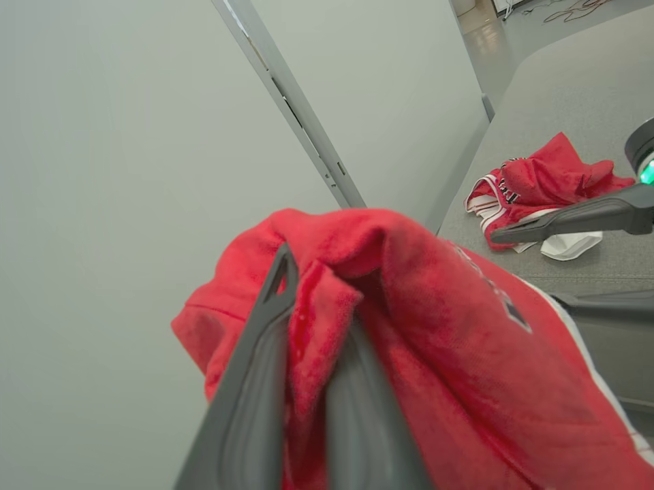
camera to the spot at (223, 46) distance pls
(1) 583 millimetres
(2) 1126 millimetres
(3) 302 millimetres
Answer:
1
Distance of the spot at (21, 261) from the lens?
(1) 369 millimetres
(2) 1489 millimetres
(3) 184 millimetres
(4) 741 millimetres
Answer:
1
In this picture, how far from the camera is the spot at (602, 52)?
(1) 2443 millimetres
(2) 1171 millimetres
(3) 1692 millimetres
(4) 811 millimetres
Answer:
4
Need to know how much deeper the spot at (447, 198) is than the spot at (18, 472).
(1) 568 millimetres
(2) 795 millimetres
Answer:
2
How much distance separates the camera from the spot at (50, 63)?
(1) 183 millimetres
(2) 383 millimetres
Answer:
2
